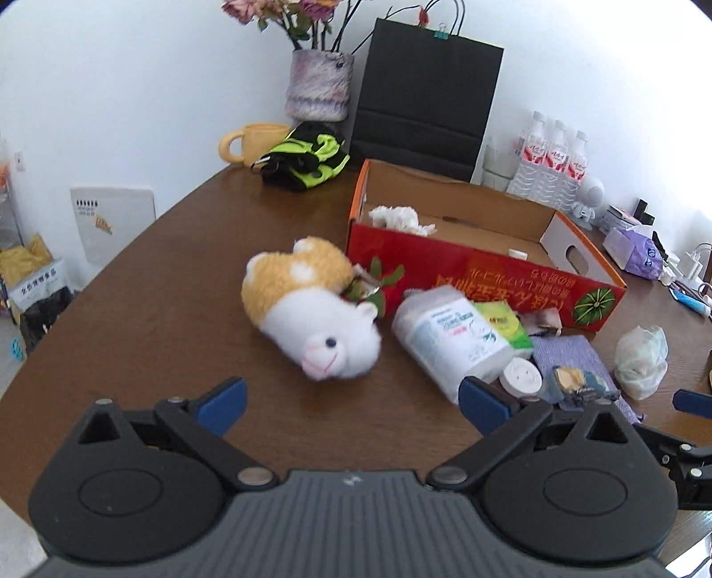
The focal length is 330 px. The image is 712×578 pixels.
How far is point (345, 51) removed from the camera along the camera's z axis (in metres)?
0.57

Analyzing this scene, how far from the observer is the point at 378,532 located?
1.75 inches

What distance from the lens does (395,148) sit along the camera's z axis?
60.1cm

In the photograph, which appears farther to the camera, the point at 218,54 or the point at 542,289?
the point at 218,54

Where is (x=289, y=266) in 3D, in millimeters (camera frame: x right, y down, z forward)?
(-48, -23, 241)

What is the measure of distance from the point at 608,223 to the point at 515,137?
0.34 m

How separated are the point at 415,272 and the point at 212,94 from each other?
0.71 meters

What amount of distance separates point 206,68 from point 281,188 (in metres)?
0.47

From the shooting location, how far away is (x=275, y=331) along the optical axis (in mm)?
228

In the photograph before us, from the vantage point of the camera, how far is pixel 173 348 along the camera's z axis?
0.768ft

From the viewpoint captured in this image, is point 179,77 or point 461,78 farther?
point 179,77

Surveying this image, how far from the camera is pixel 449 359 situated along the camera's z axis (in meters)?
0.22

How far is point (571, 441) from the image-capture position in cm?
6.5

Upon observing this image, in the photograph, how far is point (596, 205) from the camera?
649mm

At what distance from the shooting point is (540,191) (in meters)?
0.67

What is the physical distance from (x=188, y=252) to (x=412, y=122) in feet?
1.55

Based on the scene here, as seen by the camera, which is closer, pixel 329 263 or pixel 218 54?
pixel 329 263

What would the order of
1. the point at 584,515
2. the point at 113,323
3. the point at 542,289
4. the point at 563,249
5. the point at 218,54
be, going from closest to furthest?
1. the point at 584,515
2. the point at 113,323
3. the point at 542,289
4. the point at 563,249
5. the point at 218,54

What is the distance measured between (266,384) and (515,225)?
458mm

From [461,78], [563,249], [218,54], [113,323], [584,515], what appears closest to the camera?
[584,515]

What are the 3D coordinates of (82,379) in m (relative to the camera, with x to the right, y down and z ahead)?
(-0.212, 0.064, 0.189)

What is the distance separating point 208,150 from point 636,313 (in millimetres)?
992

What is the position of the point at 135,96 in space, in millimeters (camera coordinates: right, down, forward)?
(-604, -558, 641)
